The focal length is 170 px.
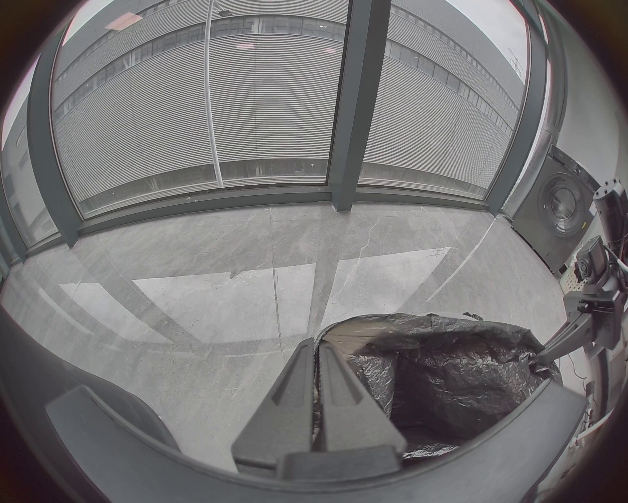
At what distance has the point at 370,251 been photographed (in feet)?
1.73

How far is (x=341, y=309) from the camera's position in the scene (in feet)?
1.24

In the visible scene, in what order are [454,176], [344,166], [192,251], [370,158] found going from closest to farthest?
[192,251] → [344,166] → [370,158] → [454,176]

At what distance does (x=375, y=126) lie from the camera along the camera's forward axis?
589 millimetres

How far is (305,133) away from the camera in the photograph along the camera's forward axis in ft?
1.89

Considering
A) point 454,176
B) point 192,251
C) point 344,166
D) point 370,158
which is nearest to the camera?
point 192,251

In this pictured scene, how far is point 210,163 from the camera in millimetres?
562

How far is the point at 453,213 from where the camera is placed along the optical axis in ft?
2.80

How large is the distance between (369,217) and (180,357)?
0.75 m

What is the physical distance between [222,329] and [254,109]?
687mm

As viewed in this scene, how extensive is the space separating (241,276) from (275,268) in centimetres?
9.0

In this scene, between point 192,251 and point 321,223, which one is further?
point 321,223

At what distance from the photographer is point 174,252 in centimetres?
44.4

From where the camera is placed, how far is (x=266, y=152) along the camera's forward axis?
59.6 centimetres

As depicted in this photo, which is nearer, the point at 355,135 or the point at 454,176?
the point at 355,135

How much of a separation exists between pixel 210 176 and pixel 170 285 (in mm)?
466

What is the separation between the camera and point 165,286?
36.0 cm

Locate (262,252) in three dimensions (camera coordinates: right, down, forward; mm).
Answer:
(-149, 3, 483)

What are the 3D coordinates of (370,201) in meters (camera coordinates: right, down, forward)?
(0.273, -0.243, 0.778)

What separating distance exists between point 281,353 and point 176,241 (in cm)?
49.8

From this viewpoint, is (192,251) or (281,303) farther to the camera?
(192,251)

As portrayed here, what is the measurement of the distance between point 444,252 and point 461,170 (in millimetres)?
743

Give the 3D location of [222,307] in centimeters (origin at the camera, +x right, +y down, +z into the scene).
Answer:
(-20.8, 12.7, 35.0)
